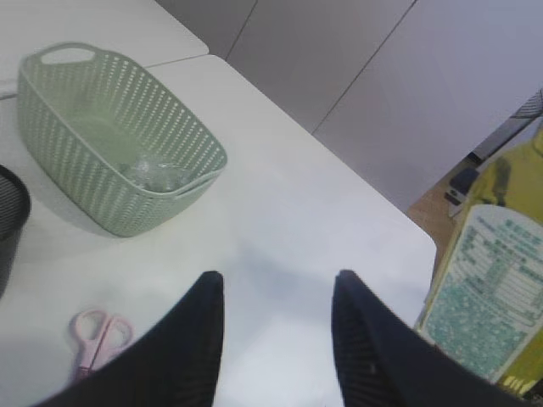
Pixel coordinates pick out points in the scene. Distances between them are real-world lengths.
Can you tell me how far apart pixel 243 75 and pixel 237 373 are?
1178 millimetres

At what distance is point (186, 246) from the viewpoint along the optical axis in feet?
1.597

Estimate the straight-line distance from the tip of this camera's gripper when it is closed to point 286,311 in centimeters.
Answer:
39.7

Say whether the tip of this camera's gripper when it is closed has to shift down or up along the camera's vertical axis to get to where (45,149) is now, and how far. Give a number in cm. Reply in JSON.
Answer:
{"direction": "up", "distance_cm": 7.2}

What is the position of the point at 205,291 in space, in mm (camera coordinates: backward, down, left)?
(-102, 25, 16)

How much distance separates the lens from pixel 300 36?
130.7 cm

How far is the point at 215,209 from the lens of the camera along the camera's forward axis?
0.554 m

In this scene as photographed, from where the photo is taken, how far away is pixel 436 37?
1.167 m

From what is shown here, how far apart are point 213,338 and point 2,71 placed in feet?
1.815

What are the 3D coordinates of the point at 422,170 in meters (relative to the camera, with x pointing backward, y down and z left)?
(-1.340, -0.059, -0.481)

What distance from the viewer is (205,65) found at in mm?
811

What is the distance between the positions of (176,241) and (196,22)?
44.75 inches

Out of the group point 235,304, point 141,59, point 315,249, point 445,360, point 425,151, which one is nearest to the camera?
point 445,360

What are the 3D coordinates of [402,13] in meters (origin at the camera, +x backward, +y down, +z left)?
(-1.174, -0.492, -0.363)

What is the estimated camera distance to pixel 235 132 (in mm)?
709

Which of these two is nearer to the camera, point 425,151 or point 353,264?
point 353,264

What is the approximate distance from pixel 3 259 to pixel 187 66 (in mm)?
550

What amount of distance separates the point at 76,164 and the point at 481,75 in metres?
1.112

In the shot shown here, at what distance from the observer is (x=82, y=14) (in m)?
0.700

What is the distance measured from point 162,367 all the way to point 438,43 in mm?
1276

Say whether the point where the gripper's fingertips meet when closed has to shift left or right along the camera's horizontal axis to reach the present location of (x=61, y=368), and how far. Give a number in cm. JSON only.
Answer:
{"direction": "left", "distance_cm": 17.0}

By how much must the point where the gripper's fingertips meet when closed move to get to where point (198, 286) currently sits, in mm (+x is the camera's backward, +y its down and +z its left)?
(14, -7, 21)

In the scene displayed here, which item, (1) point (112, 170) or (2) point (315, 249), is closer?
(1) point (112, 170)

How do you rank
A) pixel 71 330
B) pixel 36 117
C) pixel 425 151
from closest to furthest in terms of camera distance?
pixel 71 330 → pixel 36 117 → pixel 425 151

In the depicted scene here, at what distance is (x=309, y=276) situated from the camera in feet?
1.846

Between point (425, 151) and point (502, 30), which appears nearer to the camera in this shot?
point (502, 30)

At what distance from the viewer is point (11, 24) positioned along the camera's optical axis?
58.6 centimetres
